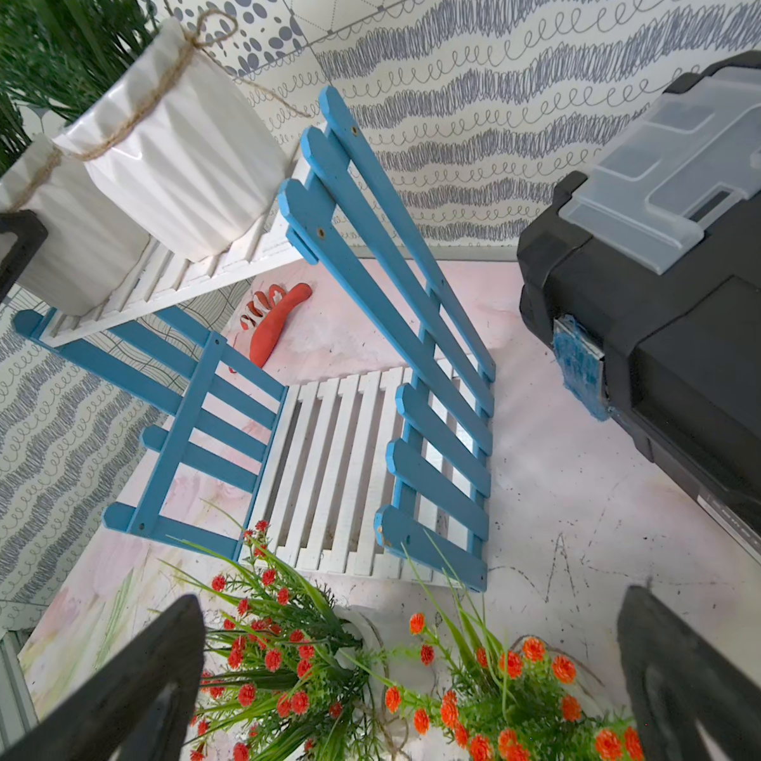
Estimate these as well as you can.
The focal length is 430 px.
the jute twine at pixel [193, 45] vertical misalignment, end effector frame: up: 12.8 cm
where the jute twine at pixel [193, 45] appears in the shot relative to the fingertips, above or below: above
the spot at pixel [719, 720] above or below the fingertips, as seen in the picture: below
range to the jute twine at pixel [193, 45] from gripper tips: 25.4 cm
